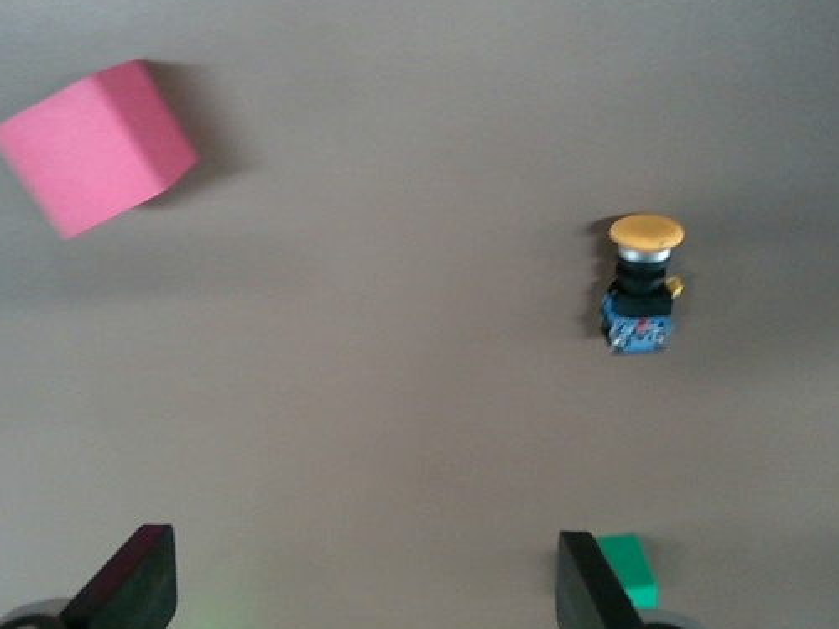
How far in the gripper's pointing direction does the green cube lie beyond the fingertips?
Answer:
~31.0 cm
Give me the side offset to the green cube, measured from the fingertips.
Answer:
17.2 cm right
